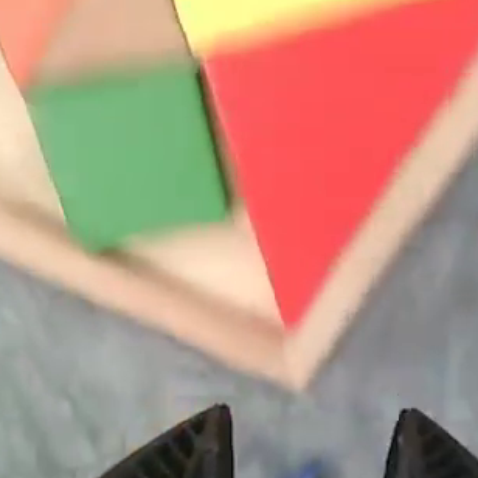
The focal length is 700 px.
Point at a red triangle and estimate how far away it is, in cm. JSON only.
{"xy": [325, 107], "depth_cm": 14.7}
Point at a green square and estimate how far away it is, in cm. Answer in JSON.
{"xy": [124, 135], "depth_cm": 15.2}
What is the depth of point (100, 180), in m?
0.157
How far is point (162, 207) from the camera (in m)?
0.159
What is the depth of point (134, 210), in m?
0.160
